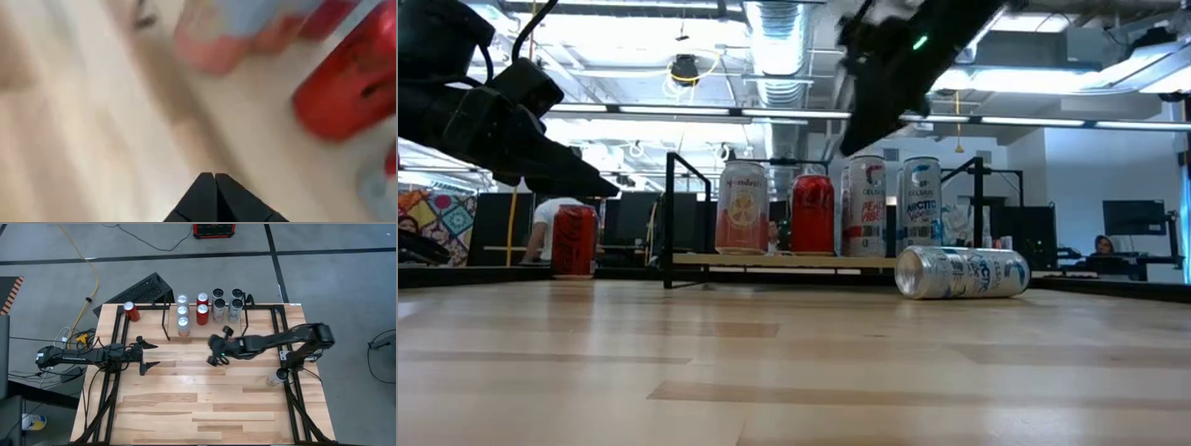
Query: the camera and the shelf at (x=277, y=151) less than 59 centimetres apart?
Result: Yes
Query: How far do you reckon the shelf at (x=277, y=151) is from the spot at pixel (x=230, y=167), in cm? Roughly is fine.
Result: 5 centimetres
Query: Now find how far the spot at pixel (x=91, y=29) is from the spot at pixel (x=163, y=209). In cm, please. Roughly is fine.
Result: 20 centimetres
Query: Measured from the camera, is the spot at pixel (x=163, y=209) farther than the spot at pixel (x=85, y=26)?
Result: No
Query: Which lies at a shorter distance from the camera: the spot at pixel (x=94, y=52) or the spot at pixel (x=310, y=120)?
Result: The spot at pixel (x=310, y=120)
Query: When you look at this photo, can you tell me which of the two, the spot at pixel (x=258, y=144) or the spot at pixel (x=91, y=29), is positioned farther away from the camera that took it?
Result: The spot at pixel (x=91, y=29)
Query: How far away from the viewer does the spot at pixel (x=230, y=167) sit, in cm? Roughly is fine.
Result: 30 centimetres
